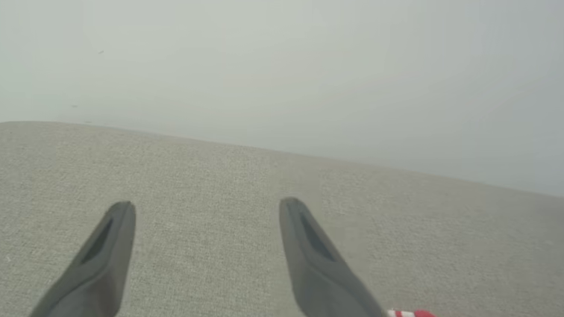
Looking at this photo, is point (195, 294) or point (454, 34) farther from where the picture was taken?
point (454, 34)
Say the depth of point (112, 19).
around 599 mm
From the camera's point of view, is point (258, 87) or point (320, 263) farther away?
point (258, 87)
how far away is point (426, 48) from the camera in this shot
around 627 mm
